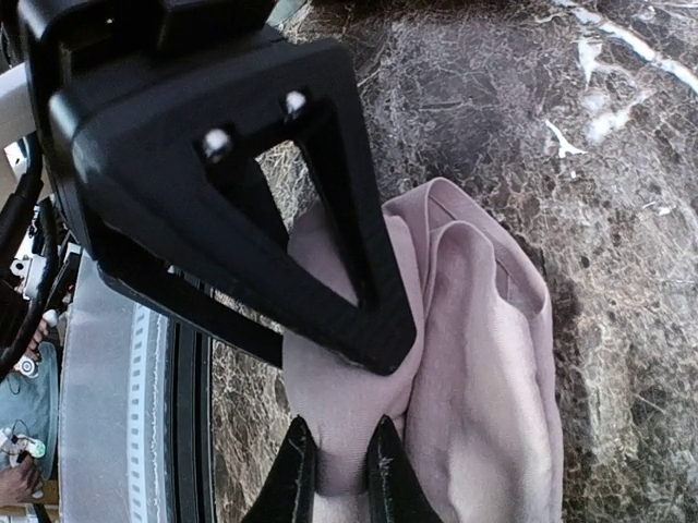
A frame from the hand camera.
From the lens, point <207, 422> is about 17.1 cm away.
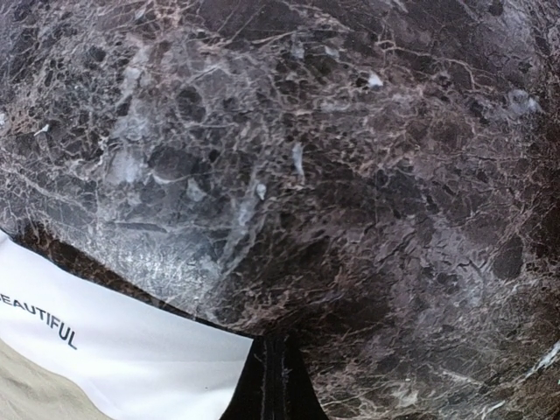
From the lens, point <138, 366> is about 9.9 cm away.
